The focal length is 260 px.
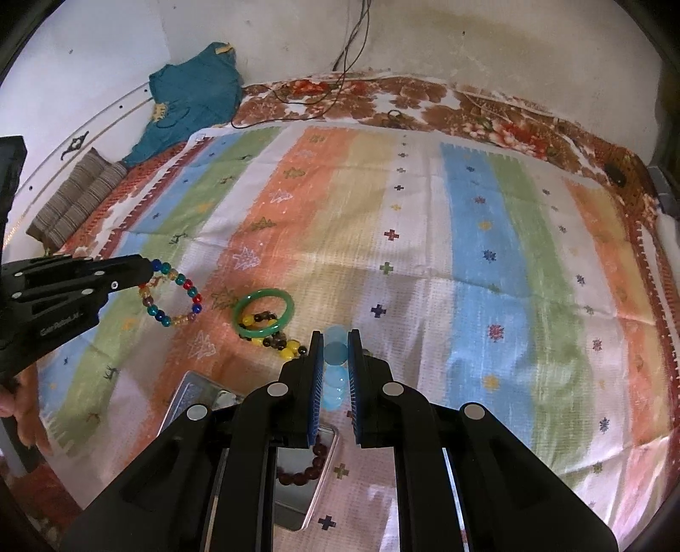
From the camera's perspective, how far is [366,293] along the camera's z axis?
29.9cm

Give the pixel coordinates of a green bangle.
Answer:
[264,313]

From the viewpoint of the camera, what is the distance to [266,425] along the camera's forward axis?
62 millimetres

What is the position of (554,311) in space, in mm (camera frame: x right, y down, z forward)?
(288, 46, 260)

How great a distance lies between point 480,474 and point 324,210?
381 millimetres

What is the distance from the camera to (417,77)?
0.634m

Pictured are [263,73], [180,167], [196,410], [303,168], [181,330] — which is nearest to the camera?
[196,410]

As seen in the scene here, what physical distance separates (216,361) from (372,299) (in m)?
0.192

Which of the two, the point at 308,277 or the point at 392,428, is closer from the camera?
the point at 392,428

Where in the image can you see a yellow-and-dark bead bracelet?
(279,342)

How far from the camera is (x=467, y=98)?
58.2 cm

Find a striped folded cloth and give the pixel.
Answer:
(73, 196)

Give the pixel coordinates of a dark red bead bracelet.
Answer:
(303, 465)

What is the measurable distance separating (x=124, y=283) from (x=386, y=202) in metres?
0.356

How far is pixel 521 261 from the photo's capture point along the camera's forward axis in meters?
0.310

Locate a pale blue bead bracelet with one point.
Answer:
(334, 373)

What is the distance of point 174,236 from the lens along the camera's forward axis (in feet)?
1.249

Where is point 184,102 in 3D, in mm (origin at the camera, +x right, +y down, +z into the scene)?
(-546, -614, 641)

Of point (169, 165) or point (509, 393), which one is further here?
point (169, 165)

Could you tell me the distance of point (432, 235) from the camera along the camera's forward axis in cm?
34.2

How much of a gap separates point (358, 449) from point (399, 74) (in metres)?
0.957

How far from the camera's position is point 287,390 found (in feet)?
0.248
